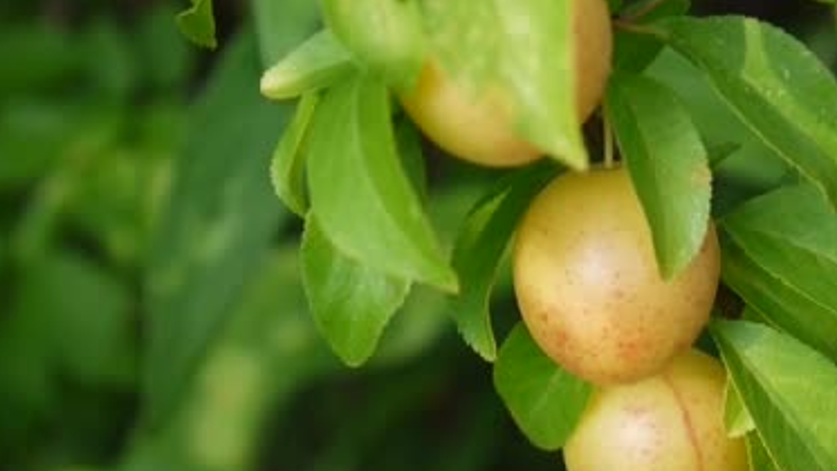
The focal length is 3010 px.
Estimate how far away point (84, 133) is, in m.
0.855
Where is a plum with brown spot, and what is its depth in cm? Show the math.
Pixel: (606, 281)
Edge pixels: (541, 191), (665, 364)
Span in pixels = sqrt((665 - 541)**2 + (364 - 191)**2) = 213 px
Actual span ~ 2.9 cm
Depth = focal length * actual span / span in pixels = 3010 * 2.9 / 213 = 41.0 cm
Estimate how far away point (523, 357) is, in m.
0.451
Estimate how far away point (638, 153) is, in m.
0.411
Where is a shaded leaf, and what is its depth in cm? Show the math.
Pixel: (209, 229)
Edge pixels: (155, 427), (245, 37)
Span in pixels = sqrt((245 - 155)**2 + (427 - 37)**2) = 400 px
Actual span ~ 9.0 cm
Depth = focal length * actual span / span in pixels = 3010 * 9.0 / 400 = 67.7 cm
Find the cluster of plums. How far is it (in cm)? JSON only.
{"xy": [609, 310], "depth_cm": 41.3}
